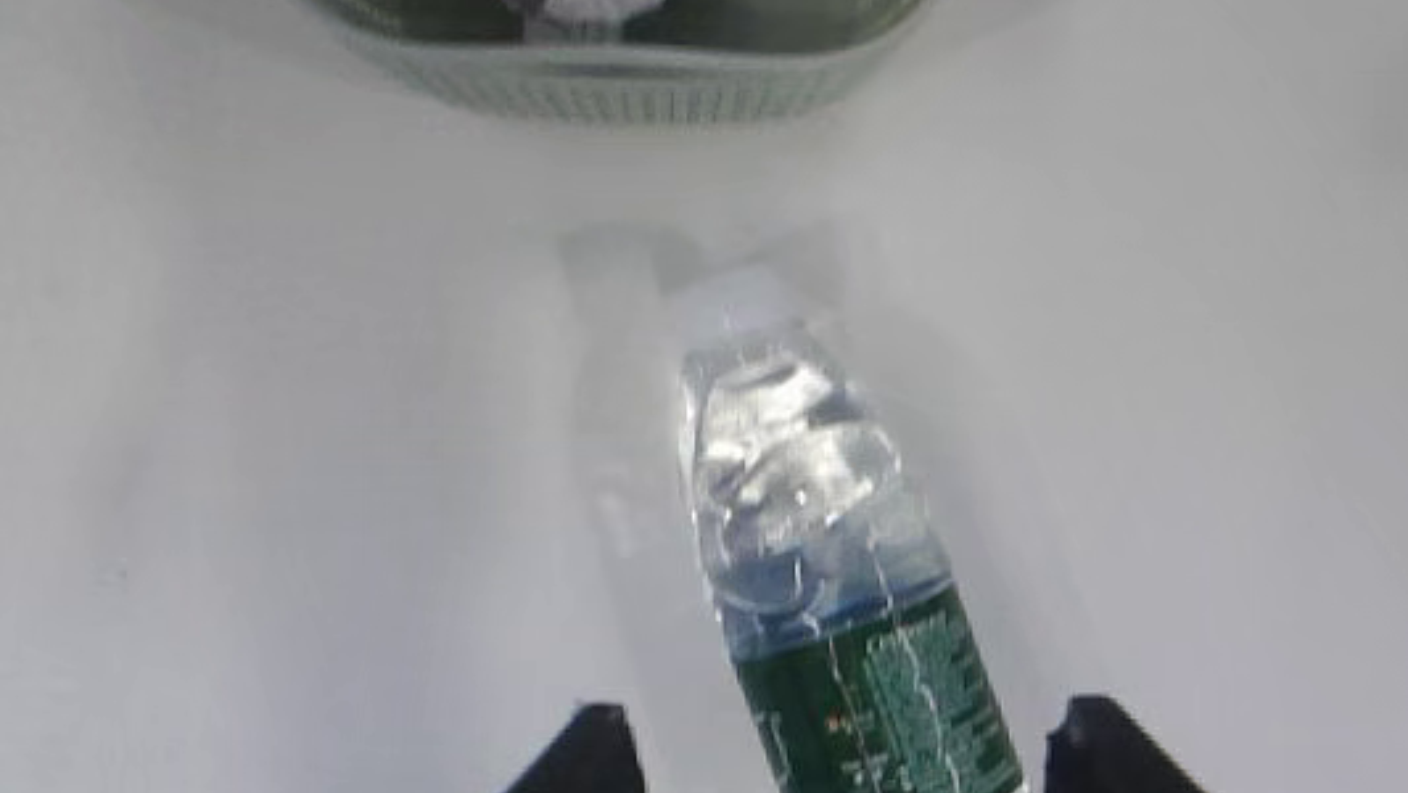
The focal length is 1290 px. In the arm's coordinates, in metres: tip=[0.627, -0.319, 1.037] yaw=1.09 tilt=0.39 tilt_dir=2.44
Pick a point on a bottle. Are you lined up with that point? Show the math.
Bottle: at (894, 765)
Spot straight below the gripper: (752, 531)
Error right in the image ≈ 0.033 m
Error up in the image ≈ -0.055 m
Image right, in the arm's axes = (cos(yaw), sin(yaw)) = (cos(1.09), sin(1.09)) = (0.462, 0.887)
Image up, in the arm's axes = (-sin(yaw), cos(yaw)) = (-0.887, 0.462)
Move = error right * image right + error up * image up = 0.033 * (0.462, 0.887) + (-0.055) * (-0.887, 0.462) = (0.064, 0.004) m
Target = tip + move = (0.627, -0.319) + (0.064, 0.004) = (0.691, -0.315) m
Length of the move = sqrt(0.064^2 + 0.004^2) = 0.064 m
Lined up (within 0.02 m)? 0.064 >= 0.02, so no
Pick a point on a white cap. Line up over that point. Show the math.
White cap: at (743, 302)
Spot straight below the gripper: (752, 531)
Error right in the image ≈ -0.001 m
Error up in the image ≈ 0.057 m
Image right, in the arm's axes = (cos(yaw), sin(yaw)) = (cos(1.09), sin(1.09)) = (0.462, 0.887)
Image up, in the arm's axes = (-sin(yaw), cos(yaw)) = (-0.887, 0.462)
Move = error right * image right + error up * image up = -0.001 * (0.462, 0.887) + 0.057 * (-0.887, 0.462) = (-0.051, 0.025) m
Target = tip + move = (0.627, -0.319) + (-0.051, 0.025) = (0.576, -0.294) m
Length of the move = sqrt((-0.051)^2 + 0.025^2) = 0.057 m
Lined up before moving (within 0.02 m)? 0.057 >= 0.02, so no
